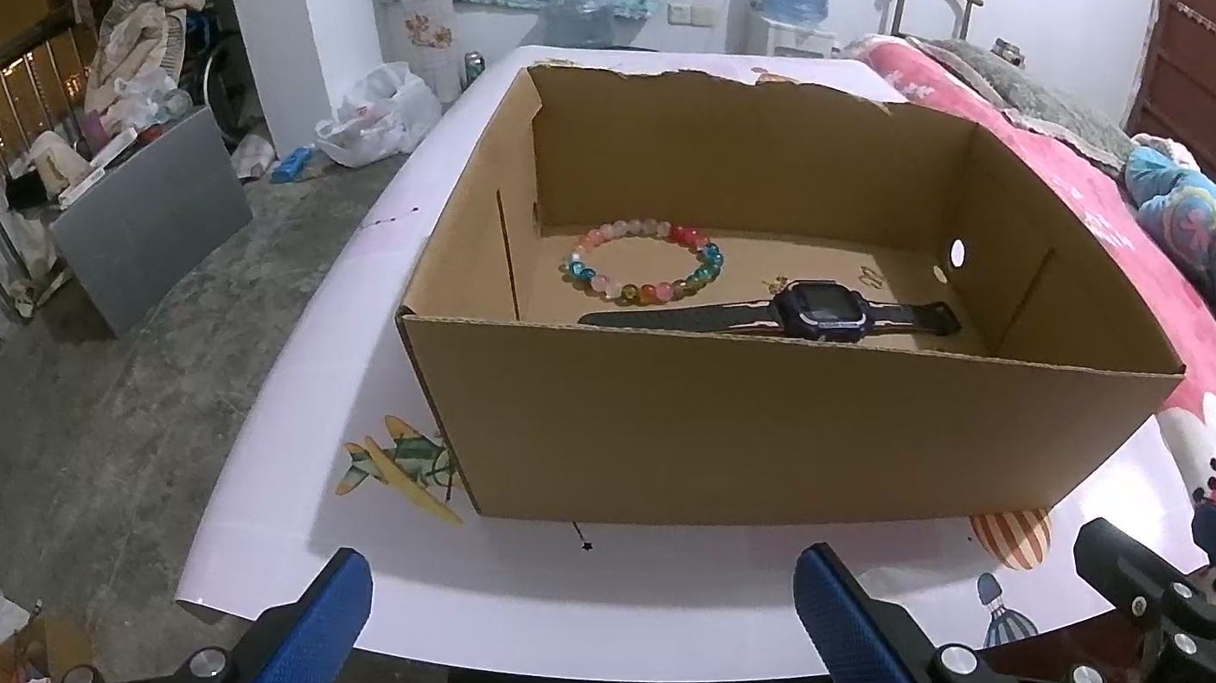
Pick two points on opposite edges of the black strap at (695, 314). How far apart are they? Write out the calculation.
Actual size ≈ 9.6 cm
Endpoints: (601, 311), (779, 318)
Apparent size = √((779 − 601)² + (318 − 311)²) = 178 px
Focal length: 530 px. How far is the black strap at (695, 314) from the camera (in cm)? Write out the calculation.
Depth = focal length × actual size ÷ apparent size = 530 × 9.6 ÷ 178 = 28.6 cm
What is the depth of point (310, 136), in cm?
145.5
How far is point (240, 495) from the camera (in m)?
0.22
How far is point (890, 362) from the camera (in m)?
0.12
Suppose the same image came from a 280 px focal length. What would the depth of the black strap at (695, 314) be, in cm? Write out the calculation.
Depth = focal length × actual size ÷ apparent size = 280 × 9.6 ÷ 178 = 15.1 cm
